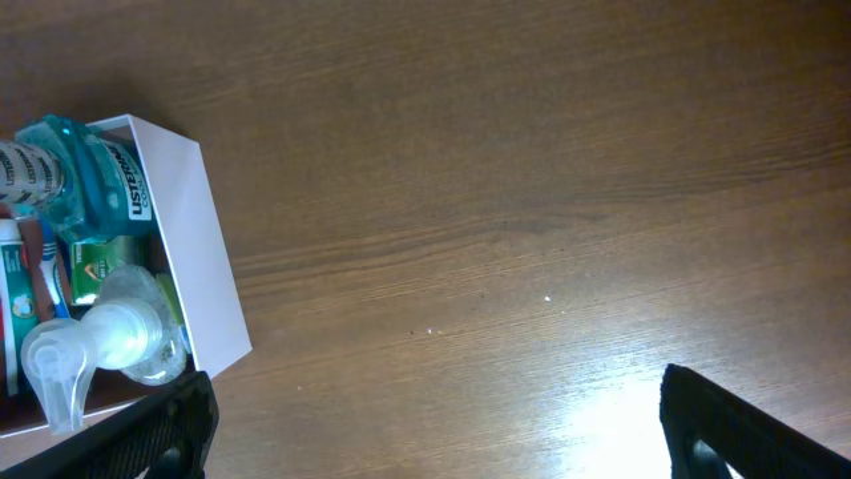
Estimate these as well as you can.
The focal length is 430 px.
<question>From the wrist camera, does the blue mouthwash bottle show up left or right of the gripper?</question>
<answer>left</answer>
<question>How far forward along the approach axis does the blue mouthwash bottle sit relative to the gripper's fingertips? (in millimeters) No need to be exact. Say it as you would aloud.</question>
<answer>one hundred sixty-five millimetres</answer>
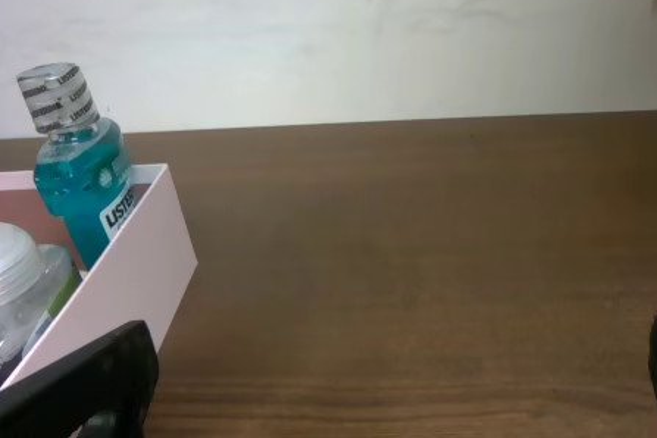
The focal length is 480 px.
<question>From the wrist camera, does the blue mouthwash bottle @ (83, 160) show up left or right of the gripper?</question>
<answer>left</answer>
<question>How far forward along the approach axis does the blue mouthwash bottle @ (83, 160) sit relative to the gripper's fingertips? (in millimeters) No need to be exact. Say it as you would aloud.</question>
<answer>one hundred seventy-four millimetres</answer>
